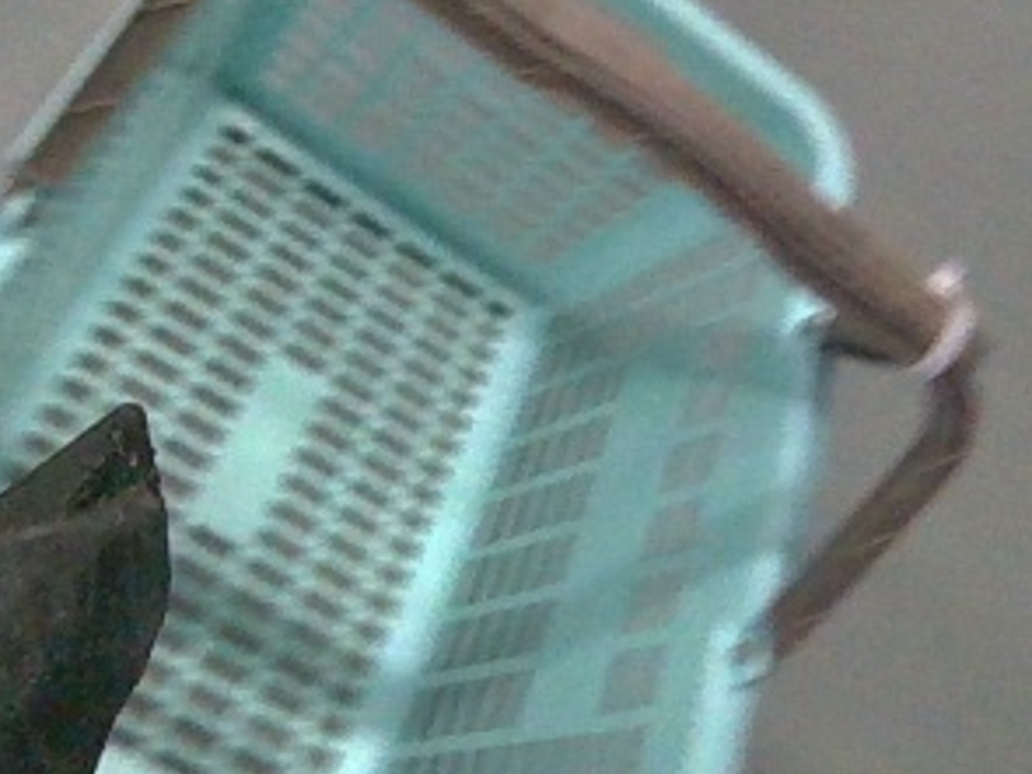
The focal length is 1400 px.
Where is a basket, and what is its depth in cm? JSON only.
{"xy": [453, 246], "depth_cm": 70.7}
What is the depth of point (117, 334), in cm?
59.7
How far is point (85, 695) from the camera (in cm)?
9.1
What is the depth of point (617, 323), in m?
0.666
